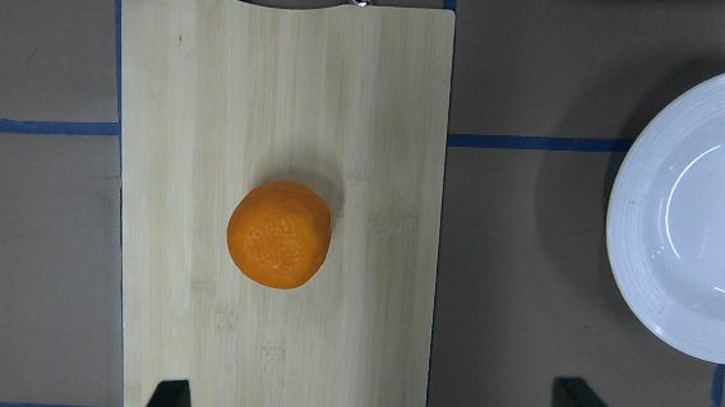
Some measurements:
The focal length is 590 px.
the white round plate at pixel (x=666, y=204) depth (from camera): 445 mm
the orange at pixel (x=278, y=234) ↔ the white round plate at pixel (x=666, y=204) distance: 295 mm
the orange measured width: 69 mm
